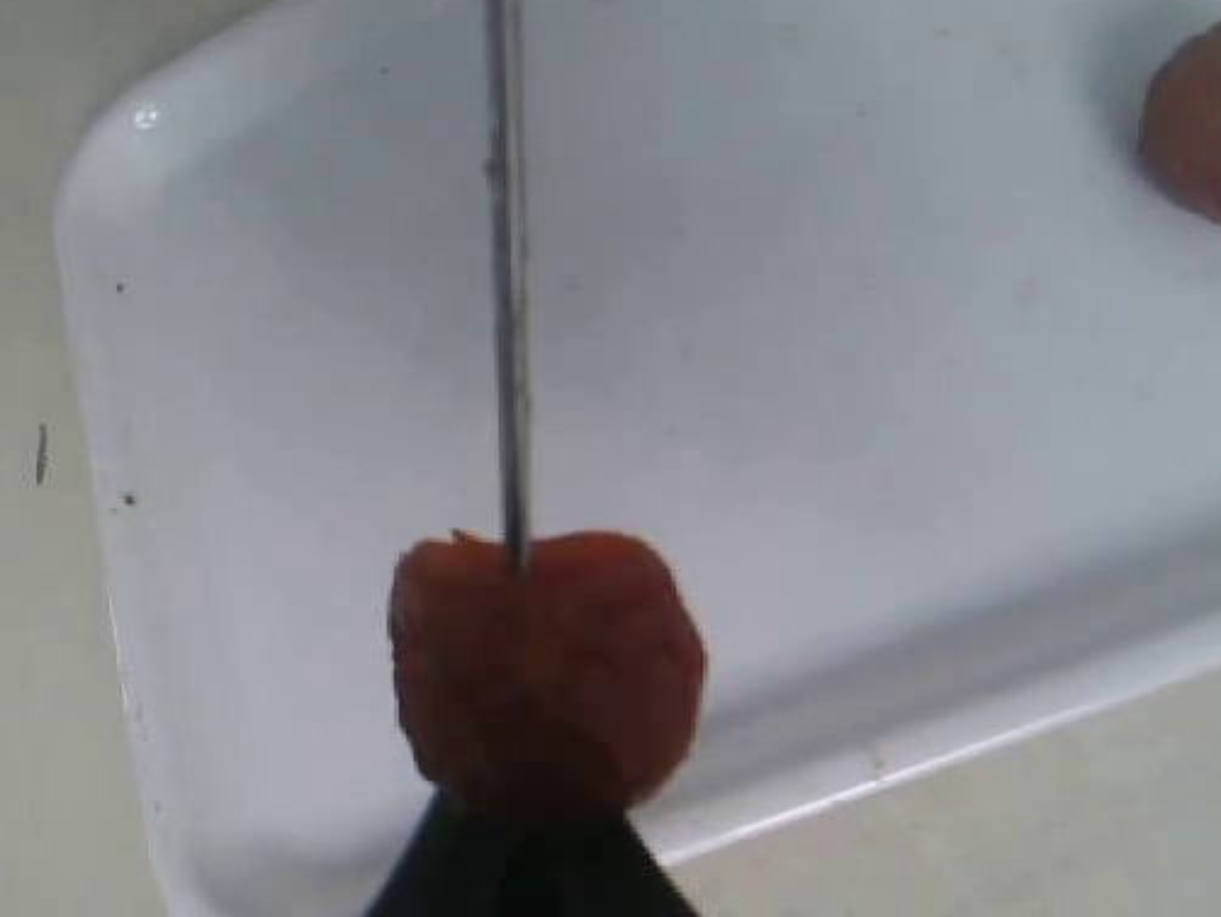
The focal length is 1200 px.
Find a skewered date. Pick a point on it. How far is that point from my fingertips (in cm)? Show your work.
Where the fingertips would meet: at (517, 856), depth ≈ 12.0 cm
Skewered date: at (548, 672), depth ≈ 9.8 cm
Ahead = object depth - fingertip depth = 9.8 - 12.0 = -2.2 cm
Right of the fingertips ≈ 0.2 cm
Down from the fingertips ≈ -2.1 cm
Total distance = √(ahead² + right² + down²) = √((-2.2)² + 0.2² + (-2.1)²) = 3.0 cm
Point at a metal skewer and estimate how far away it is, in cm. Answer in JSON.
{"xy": [507, 276], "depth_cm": 22.3}
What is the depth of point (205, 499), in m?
0.236
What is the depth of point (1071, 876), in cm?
16.3
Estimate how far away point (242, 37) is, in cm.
26.3
